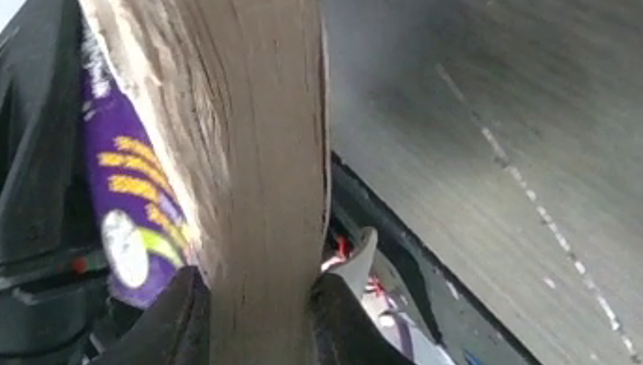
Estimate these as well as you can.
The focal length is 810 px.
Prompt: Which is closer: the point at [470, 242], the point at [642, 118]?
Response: The point at [642, 118]

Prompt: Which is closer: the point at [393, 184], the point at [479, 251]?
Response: The point at [479, 251]

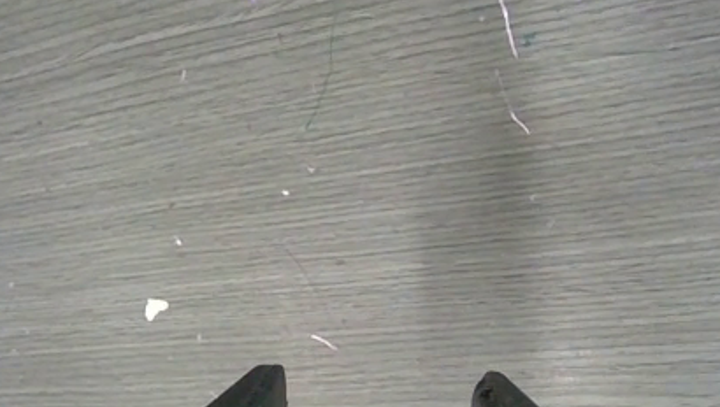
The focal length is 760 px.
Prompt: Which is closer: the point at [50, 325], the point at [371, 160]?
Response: The point at [371, 160]

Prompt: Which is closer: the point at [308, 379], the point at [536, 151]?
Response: The point at [536, 151]

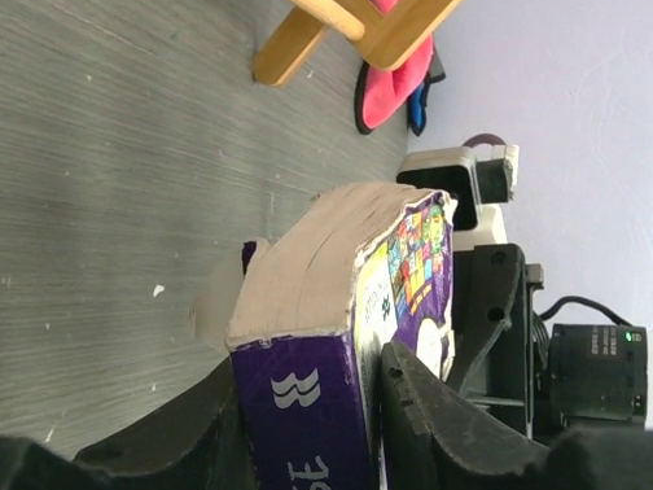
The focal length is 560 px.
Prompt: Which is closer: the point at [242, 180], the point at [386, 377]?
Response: The point at [386, 377]

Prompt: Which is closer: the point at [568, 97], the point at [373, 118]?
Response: The point at [373, 118]

